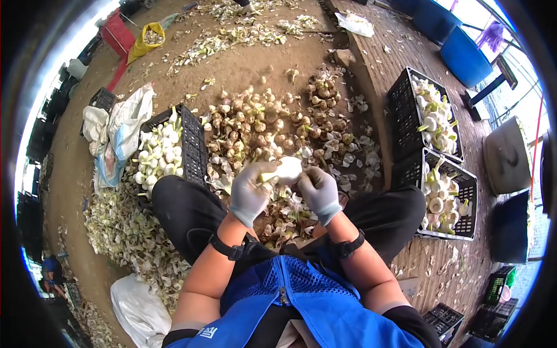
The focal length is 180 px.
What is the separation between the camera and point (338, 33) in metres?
1.086

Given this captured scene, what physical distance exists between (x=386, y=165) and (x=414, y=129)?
0.741 feet

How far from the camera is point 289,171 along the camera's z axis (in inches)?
14.64

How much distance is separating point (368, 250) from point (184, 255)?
440mm

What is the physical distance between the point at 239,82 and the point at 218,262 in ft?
3.170

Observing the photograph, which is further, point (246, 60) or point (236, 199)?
point (246, 60)

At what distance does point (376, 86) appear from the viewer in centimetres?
81.5

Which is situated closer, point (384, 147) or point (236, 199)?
point (236, 199)

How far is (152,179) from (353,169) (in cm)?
88.9

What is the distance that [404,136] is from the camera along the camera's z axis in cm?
64.6

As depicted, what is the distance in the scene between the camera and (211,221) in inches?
16.31

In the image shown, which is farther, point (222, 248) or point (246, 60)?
point (246, 60)

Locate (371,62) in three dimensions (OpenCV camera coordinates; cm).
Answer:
(56.4, -71.9, 87.2)

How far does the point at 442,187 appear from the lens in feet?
1.563

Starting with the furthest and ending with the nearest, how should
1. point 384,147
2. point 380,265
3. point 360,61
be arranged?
point 360,61 > point 384,147 > point 380,265

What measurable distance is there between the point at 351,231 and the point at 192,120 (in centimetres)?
81.5

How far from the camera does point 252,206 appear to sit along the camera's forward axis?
1.053 feet

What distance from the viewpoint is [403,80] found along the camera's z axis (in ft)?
2.104

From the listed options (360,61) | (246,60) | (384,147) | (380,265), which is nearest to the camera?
(380,265)

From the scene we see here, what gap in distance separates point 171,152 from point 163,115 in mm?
238

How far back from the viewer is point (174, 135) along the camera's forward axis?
0.629 meters

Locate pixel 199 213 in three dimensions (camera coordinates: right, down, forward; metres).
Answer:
(-0.207, 0.095, 0.400)

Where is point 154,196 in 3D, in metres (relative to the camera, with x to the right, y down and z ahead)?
(-0.342, 0.056, 0.378)
